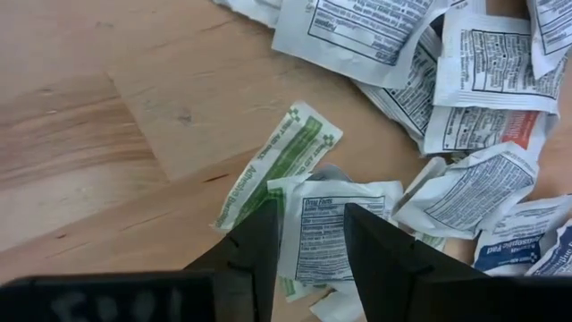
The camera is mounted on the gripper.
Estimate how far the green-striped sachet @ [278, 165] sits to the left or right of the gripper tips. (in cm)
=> 1.4 cm left
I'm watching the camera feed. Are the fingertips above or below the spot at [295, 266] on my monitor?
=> above
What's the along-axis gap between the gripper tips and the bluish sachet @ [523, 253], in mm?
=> 25 mm
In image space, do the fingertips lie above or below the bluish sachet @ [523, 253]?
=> above
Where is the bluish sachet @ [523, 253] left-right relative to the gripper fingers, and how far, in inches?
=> 4.3 in right
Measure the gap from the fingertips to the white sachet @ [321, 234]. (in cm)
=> 1.4 cm
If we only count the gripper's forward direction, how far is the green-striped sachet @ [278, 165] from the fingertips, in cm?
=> 0.8 cm
